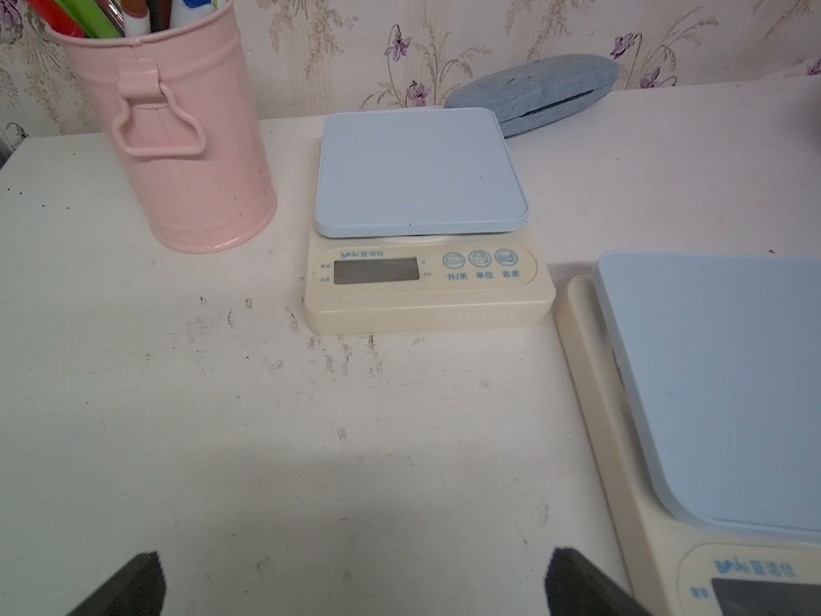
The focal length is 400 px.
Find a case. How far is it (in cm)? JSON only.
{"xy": [531, 92], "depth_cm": 30.9}
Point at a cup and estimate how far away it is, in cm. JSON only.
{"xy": [197, 154], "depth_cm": 21.4}
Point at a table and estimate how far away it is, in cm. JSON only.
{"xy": [44, 427], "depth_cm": 19.7}
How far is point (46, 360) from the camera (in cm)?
22.0
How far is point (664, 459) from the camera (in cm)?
13.8
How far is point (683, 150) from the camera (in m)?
0.311
